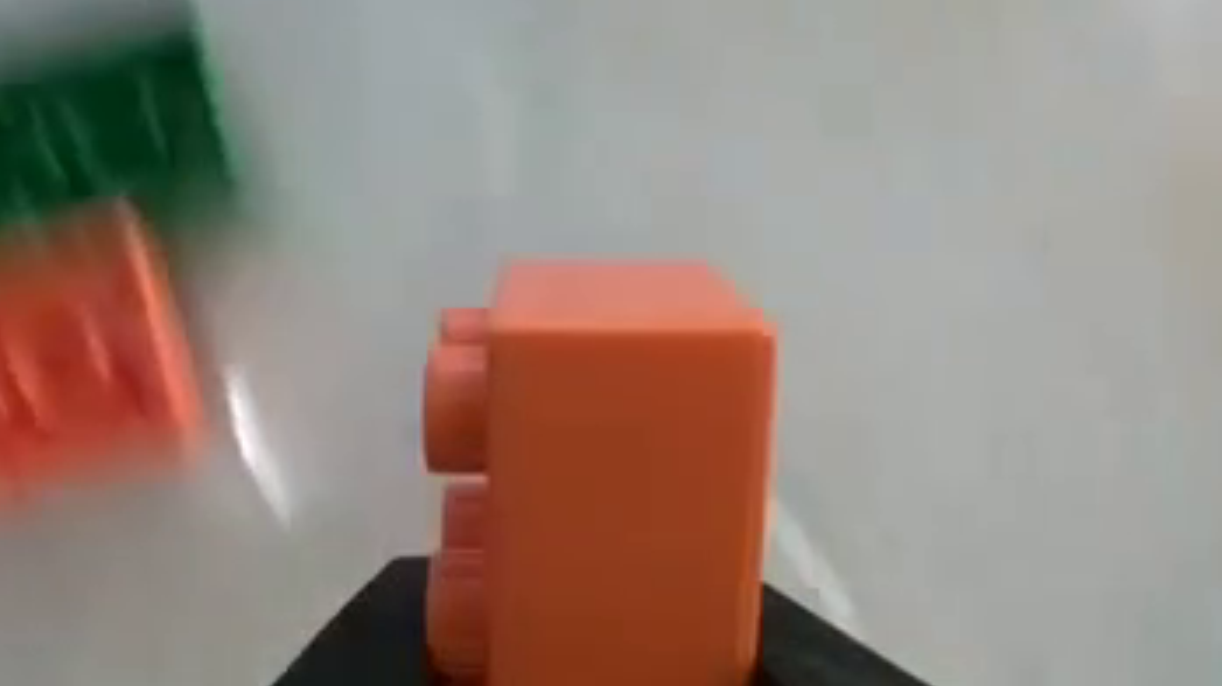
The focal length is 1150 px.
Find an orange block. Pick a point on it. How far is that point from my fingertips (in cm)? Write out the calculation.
Where the fingertips would meet: at (587, 618), depth ~ 10.9 cm
Orange block: at (596, 404), depth ~ 7.8 cm
Ahead = object depth - fingertip depth = 7.8 - 10.9 = -3.1 cm
Right of the fingertips ~ -0.2 cm
Down from the fingertips ~ -2.0 cm
Distance = sqrt(ahead**2 + right**2 + down**2) = sqrt((-3.1)**2 + (-0.2)**2 + (-2.0)**2) = 3.7 cm
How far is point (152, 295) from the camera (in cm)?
16.2
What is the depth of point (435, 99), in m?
0.187
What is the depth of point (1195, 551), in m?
0.191
